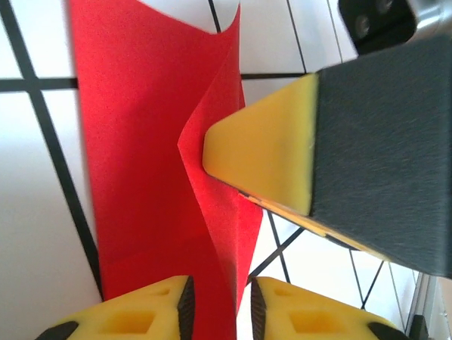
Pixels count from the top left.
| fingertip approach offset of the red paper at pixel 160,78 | 6.0cm |
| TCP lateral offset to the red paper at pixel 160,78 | 2.6cm to the left |
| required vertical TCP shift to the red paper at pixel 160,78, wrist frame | 5.5cm up |
